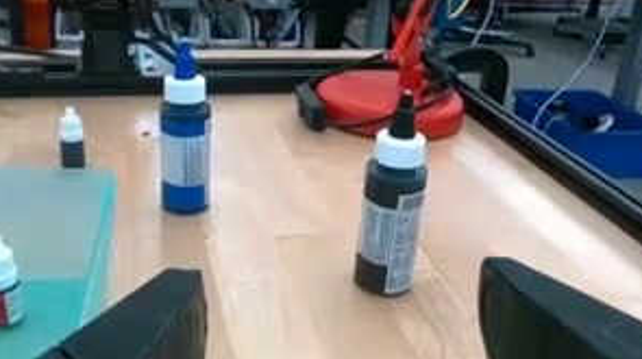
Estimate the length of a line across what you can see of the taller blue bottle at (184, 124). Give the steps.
True span ~ 11.6 cm
Opposite edges: (184, 40), (184, 214)
Span in pixels = 214 - 40 = 174 px
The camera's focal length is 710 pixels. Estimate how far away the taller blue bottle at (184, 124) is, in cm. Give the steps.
Distance from the camera = focal length * true span / span in pixels = 710 * 11.6 / 174 = 47.3 cm
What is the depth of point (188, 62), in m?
0.45
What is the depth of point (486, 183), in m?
0.55
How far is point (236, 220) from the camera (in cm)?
47.6
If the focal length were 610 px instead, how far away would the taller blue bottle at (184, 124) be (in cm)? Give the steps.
Distance from the camera = focal length * true span / span in pixels = 610 * 11.6 / 174 = 40.7 cm
